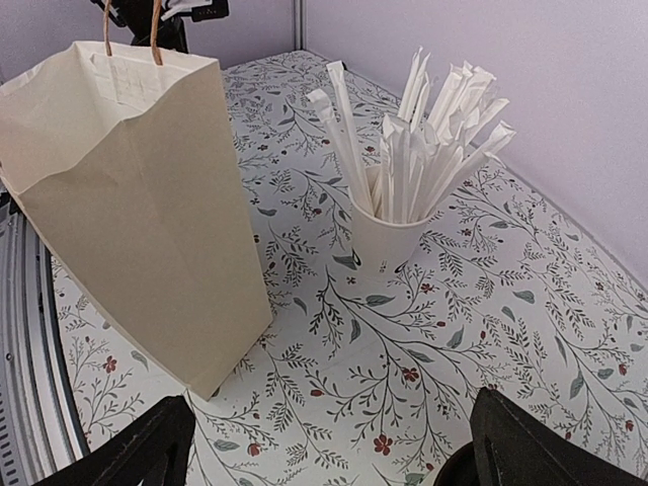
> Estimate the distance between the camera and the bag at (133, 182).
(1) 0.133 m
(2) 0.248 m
1
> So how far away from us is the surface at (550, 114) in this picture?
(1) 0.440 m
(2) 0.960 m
1
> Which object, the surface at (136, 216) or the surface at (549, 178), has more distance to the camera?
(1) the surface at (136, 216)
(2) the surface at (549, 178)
2
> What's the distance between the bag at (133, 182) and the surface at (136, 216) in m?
0.018 m.
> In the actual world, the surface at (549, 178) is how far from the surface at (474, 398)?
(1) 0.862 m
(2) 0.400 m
2
